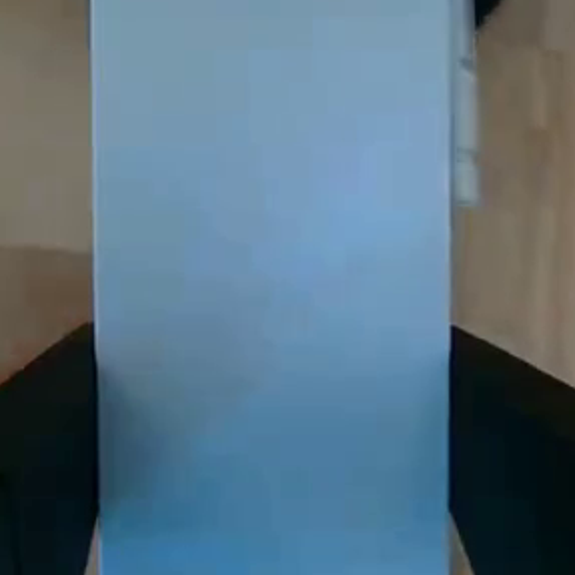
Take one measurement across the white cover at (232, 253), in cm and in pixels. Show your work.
True size: about 4.8 cm
Edge pixels: (95, 255), (450, 250)
Size in pixels = sqrt((450 - 95)^2 + (255 - 250)^2) = 355 px
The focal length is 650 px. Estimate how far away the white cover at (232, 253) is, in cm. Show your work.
Depth = focal length * true size / size in pixels = 650 * 4.8 / 355 = 8.8 cm
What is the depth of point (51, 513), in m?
0.079
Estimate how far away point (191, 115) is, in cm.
8.7
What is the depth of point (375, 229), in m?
0.087
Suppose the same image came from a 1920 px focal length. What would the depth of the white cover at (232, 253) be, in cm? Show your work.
Depth = focal length * true size / size in pixels = 1920 * 4.8 / 355 = 26.0 cm
